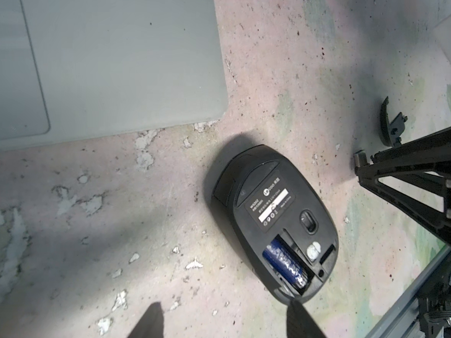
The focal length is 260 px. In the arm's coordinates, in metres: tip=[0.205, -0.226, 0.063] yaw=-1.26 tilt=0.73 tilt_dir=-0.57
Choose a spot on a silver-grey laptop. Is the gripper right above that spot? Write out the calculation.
Silver-grey laptop: at (80, 53)
Going straight down, the gripper lands at: (171, 260)
Gap right in the image ≈ -0.041 m
Gap up in the image ≈ 0.090 m
Image right, in the arm's axes = (cos(yaw), sin(yaw)) = (cos(-1.26), sin(-1.26)) = (0.306, -0.952)
Image up, in the arm's axes = (-sin(yaw), cos(yaw)) = (0.952, 0.306)
Move = gap right × image right + gap up × image up = -0.041 × (0.306, -0.952) + 0.090 × (0.952, 0.306) = (0.073, 0.067) m
Target = tip + move = (0.205, -0.226) + (0.073, 0.067) = (0.278, -0.159) m
Distance to move = √(0.073² + 0.067²) = 0.099 m
Lined up (within 0.02 m)? 0.099 ≥ 0.02, so no
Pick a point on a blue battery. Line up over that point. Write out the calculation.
Blue battery: at (285, 264)
Going straight down, the gripper lands at: (171, 260)
Gap right in the image ≈ 0.055 m
Gap up in the image ≈ -0.005 m
Image right, in the arm's axes = (cos(yaw), sin(yaw)) = (cos(-1.26), sin(-1.26)) = (0.306, -0.952)
Image up, in the arm's axes = (-sin(yaw), cos(yaw)) = (0.952, 0.306)
Move = gap right × image right + gap up × image up = 0.055 × (0.306, -0.952) + (-0.005) × (0.952, 0.306) = (0.012, -0.054) m
Target = tip + move = (0.205, -0.226) + (0.012, -0.054) = (0.217, -0.280) m
Distance to move = √(0.012² + (-0.054)²) = 0.055 m
Lined up already (within 0.02 m)? 0.055 ≥ 0.02, so no
